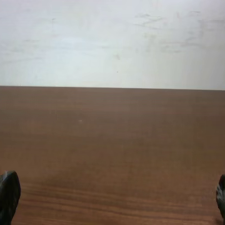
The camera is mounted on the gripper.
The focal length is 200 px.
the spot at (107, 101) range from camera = 21.9 inches.
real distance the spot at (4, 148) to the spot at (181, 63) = 19.2 inches.
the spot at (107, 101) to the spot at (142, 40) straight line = 7.7 inches.
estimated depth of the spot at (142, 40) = 21.8 inches.
